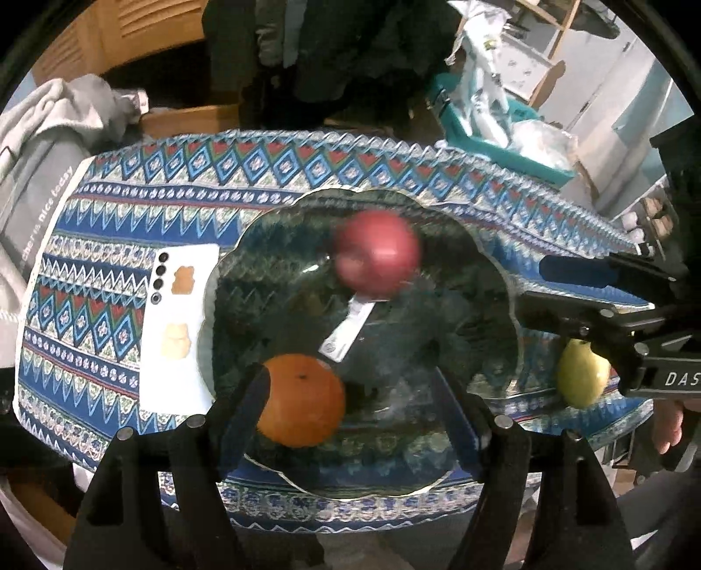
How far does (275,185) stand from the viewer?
265 mm

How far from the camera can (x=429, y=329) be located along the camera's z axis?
232 millimetres

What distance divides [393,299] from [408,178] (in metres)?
0.152

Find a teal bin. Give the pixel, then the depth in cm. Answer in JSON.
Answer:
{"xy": [495, 145], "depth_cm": 38.1}

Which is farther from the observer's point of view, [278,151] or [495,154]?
[495,154]

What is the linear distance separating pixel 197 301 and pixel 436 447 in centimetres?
24.5

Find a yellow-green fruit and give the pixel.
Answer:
(582,373)

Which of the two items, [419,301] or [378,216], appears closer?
[378,216]

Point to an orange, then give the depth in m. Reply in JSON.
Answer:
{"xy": [302, 399], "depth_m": 0.153}

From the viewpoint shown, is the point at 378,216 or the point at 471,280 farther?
the point at 471,280

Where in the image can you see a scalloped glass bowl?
(464, 307)

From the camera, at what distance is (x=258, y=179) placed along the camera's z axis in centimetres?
26.3

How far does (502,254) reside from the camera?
258 mm

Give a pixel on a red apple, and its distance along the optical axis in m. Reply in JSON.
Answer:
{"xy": [376, 254], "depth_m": 0.184}

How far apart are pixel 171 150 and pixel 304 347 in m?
0.293

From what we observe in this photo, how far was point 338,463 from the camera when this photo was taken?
0.591 feet

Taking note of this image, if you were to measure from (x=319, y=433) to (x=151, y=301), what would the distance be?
0.632 ft

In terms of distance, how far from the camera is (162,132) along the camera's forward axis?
1.735 ft

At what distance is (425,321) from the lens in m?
0.235

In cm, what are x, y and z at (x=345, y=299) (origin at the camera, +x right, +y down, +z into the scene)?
(-0.3, 0.4, 23.7)

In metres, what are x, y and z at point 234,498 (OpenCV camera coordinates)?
(-0.089, 0.157, 0.150)

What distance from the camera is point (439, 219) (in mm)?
222

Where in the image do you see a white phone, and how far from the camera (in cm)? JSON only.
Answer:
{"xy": [179, 324], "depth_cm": 20.3}
